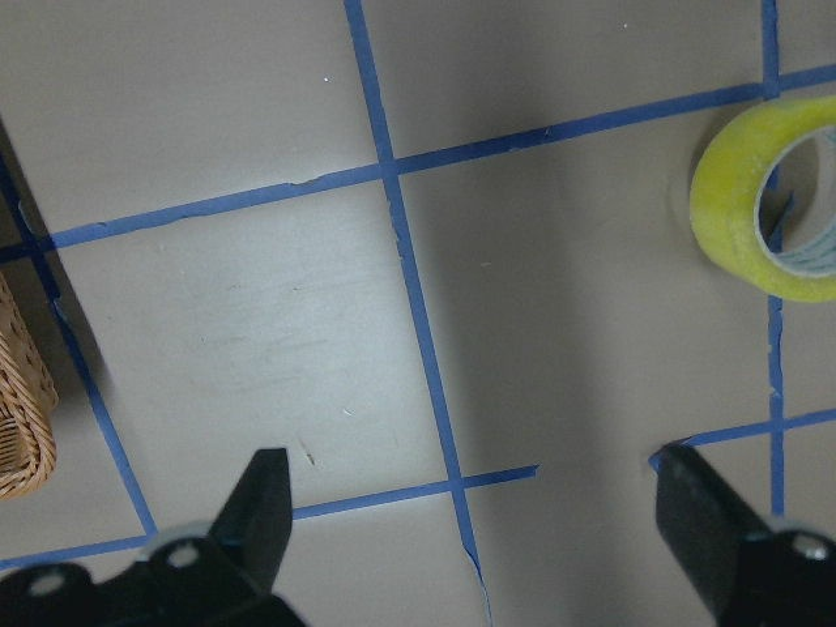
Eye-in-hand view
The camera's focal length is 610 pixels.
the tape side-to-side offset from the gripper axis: right 16 cm
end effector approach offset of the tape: 21 cm
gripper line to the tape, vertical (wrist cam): up 9 cm
